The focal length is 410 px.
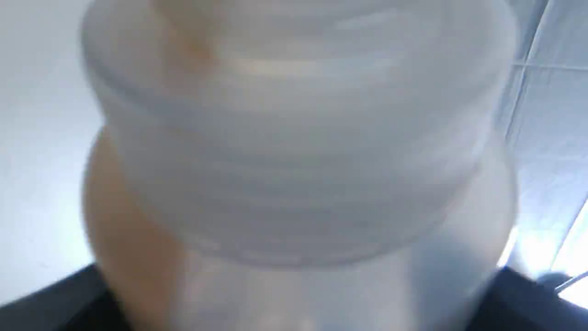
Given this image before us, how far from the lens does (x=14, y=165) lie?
0.789ft

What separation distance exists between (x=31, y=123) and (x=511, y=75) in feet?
3.71

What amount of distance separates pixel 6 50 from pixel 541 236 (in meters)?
1.62

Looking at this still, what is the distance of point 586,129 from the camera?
1155mm

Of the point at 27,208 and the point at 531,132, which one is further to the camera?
the point at 531,132

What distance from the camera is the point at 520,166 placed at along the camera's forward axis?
4.155 feet

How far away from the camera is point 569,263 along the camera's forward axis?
1.49 meters

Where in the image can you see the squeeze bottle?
[294, 161]

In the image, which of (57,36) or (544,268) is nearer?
(57,36)

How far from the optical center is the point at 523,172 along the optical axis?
4.194 ft

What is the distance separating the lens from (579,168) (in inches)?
48.85

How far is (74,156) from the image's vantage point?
11.15 inches

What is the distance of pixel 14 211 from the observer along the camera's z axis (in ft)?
0.81

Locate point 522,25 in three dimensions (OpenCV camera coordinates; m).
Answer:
(0.546, -0.311, 0.987)

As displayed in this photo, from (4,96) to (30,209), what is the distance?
0.242 ft

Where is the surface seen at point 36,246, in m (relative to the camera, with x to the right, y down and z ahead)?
(-0.167, 0.059, 0.267)

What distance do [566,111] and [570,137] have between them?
9.9 centimetres

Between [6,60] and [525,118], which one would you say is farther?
[525,118]
